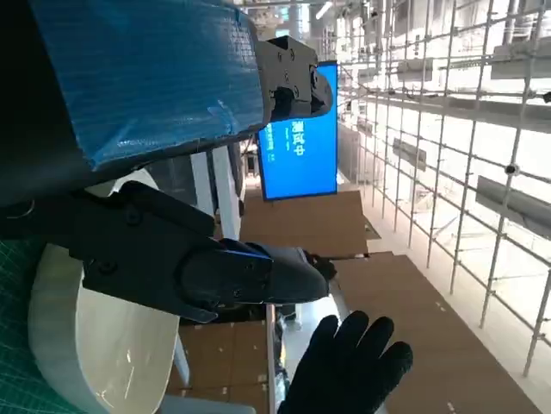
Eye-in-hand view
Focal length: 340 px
Q: Compute the depth of point (339, 200) in camera coordinates. Reply in plain English.
A: Along the camera's viewing axis, point (339, 200) is 4.04 metres out.
Q: What distance is point (207, 385) from the camera at? Reply in plain English.
A: The picture puts point (207, 385) at a depth of 2.23 metres.
Q: Let me know the depth of point (263, 153). Reply in plain English.
A: Point (263, 153) appears at a camera distance of 1.49 metres.
Q: Checking: how far is point (335, 252) from my camera right now? Reply in plain English.
A: Point (335, 252) lies at roughly 3.76 metres from the camera.
Q: nearer the camera? point (57, 309) or point (234, 335)
Reply in plain English.
A: Of point (57, 309) and point (234, 335), the lower depth value goes to point (57, 309).
Q: So how far away from us is point (220, 191) in this picture? Reply in plain English.
A: Measured from the camera, point (220, 191) is 1.35 metres away.
